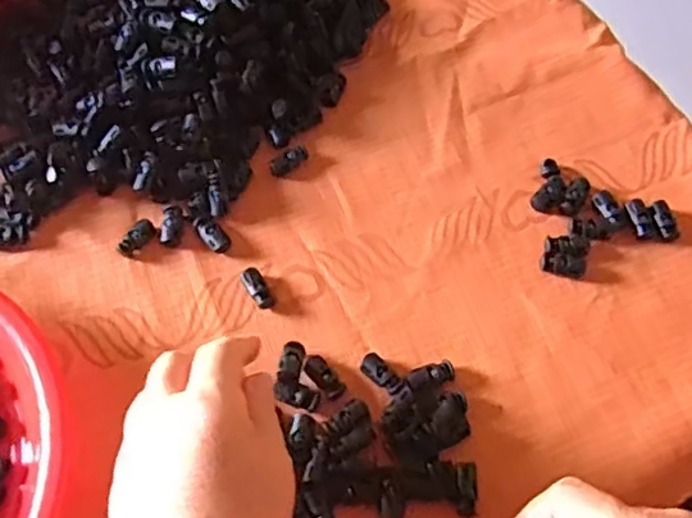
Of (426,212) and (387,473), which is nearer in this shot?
(387,473)

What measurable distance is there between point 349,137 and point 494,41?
0.14 metres

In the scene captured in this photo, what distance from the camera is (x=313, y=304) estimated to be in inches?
17.75

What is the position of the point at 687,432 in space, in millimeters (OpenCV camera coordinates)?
(195, 99, 412)

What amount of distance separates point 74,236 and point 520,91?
33.0 centimetres

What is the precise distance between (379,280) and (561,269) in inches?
4.53

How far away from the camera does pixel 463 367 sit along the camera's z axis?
42.9 centimetres

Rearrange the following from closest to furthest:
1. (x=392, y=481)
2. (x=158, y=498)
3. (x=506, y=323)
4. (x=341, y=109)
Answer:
1. (x=158, y=498)
2. (x=392, y=481)
3. (x=506, y=323)
4. (x=341, y=109)

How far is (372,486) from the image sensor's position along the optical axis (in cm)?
38.8

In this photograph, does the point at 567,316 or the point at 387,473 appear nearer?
the point at 387,473

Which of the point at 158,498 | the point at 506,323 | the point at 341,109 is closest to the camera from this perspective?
the point at 158,498

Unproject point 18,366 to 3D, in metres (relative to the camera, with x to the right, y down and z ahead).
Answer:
(-0.182, 0.060, 0.403)

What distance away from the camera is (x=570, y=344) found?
439mm

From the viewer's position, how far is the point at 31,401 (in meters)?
0.39

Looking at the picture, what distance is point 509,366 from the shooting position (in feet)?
1.41

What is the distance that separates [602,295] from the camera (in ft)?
1.49

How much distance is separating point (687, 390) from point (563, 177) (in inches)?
6.21

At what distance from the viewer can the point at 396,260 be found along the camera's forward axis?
18.35 inches

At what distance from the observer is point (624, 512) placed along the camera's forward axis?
0.954 feet

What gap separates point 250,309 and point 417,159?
0.16 meters

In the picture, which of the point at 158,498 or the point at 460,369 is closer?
the point at 158,498

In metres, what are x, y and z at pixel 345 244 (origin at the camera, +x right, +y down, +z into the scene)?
(0.000, -0.010, 0.473)

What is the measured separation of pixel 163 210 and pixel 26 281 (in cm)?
9.6
